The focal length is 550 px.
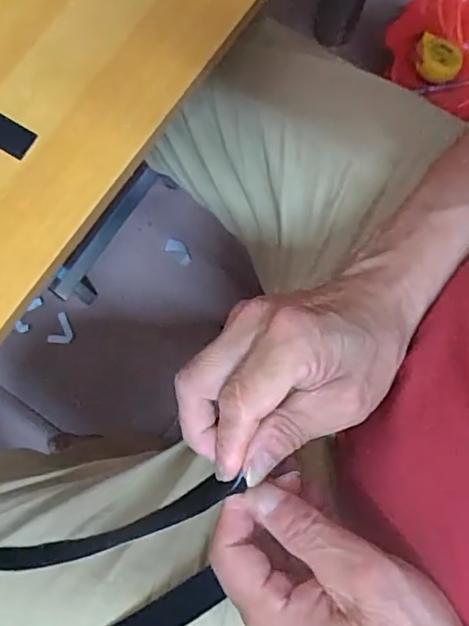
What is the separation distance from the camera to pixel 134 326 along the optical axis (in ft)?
2.666

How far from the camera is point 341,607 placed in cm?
23.1

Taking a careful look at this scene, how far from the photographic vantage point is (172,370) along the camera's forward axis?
0.827 metres

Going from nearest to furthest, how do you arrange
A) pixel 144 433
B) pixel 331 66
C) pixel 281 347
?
pixel 281 347 → pixel 331 66 → pixel 144 433

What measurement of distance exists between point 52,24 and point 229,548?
32.7 cm

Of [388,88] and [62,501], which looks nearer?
[62,501]

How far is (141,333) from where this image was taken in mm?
815

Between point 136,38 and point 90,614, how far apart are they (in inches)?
13.64

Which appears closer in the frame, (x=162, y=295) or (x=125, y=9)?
(x=125, y=9)

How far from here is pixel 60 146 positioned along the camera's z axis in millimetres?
322

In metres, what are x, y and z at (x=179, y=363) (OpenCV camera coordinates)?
(-0.087, 0.077, 0.829)

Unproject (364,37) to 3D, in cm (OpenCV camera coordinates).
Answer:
(20.2, -43.9, 92.2)

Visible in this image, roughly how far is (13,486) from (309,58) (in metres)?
0.371

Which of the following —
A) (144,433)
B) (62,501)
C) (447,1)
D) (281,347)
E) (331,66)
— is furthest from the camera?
(447,1)

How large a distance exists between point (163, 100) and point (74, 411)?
0.549 m

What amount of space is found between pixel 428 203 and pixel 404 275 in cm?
5.3

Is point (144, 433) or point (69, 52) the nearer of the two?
point (69, 52)

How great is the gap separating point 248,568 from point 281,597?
18mm

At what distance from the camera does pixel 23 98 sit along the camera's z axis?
0.325m

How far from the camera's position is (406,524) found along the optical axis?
26.7 centimetres

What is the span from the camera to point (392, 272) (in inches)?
11.96

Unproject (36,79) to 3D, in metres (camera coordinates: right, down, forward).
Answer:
(-0.124, -0.145, 0.332)

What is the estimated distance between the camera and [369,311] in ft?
0.928
